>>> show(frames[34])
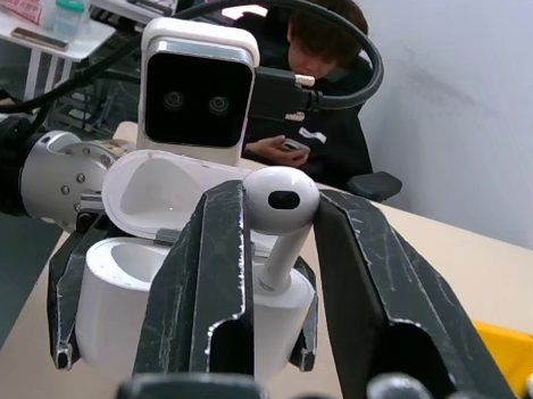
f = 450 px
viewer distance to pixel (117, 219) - 0.136 metres
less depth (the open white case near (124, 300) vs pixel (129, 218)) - The open white case near (124, 300)
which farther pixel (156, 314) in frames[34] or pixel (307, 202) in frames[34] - Pixel (307, 202) in frames[34]
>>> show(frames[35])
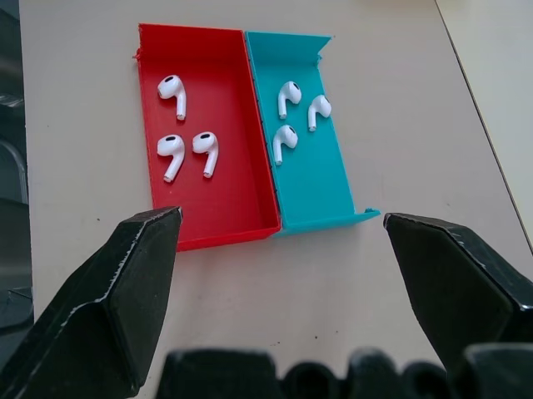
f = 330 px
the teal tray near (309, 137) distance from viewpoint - 0.253 metres
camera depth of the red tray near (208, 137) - 0.217 metres
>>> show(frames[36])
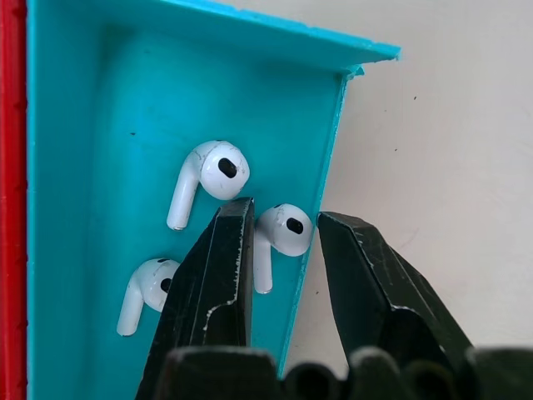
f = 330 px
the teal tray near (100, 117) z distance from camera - 0.093 metres
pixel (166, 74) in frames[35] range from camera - 0.235 metres
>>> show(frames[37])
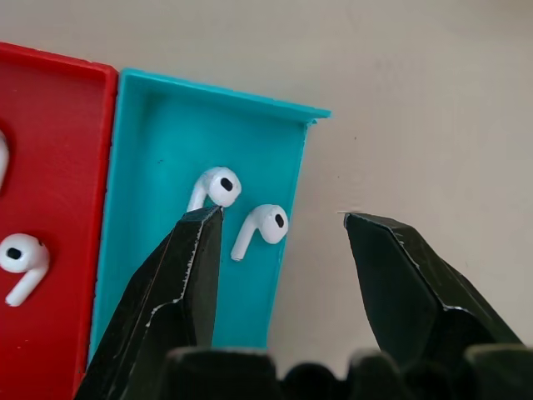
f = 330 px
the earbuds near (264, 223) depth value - 0.135 metres
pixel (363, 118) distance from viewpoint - 0.145 metres
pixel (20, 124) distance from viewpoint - 0.121 metres
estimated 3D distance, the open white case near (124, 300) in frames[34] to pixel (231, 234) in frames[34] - 0.041 metres
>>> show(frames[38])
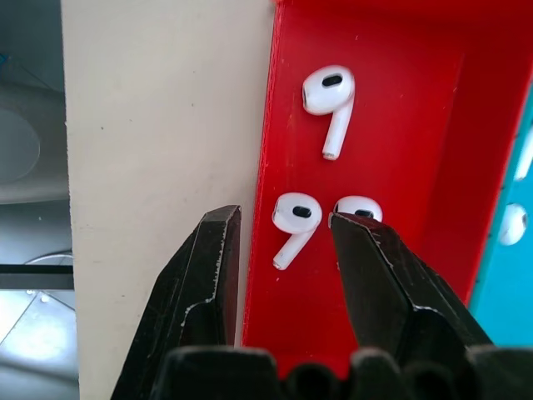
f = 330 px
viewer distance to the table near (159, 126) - 0.117 metres
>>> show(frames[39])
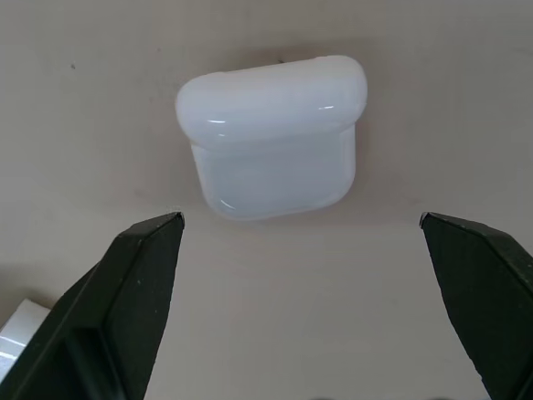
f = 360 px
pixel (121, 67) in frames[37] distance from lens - 0.126 metres
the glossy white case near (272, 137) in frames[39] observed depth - 0.094 metres
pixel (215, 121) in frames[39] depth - 0.090 metres
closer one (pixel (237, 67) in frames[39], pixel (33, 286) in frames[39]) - Pixel (237, 67) in frames[39]
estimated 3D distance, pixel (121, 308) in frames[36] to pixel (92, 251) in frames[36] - 0.021 metres
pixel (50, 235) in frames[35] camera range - 0.187 metres
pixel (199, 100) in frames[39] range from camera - 0.089 metres
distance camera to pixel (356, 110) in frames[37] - 0.144 metres
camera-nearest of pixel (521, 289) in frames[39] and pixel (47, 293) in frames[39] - Pixel (521, 289) in frames[39]
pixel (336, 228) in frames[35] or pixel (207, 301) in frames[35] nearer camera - Pixel (207, 301) in frames[35]
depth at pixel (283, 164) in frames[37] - 0.142 metres
